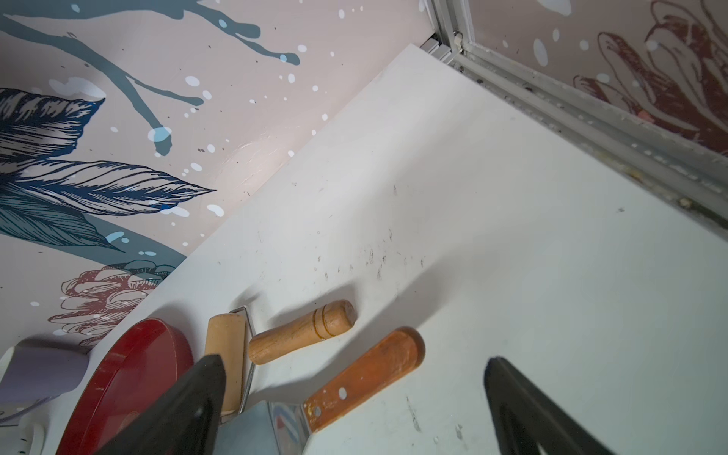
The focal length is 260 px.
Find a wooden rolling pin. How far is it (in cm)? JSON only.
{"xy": [327, 321], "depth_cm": 23.1}
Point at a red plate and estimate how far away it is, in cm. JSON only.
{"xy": [148, 359], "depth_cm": 40.2}
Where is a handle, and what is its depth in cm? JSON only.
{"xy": [395, 356], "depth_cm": 17.3}
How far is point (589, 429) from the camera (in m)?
0.147
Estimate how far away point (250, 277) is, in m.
0.356
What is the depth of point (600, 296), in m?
0.166
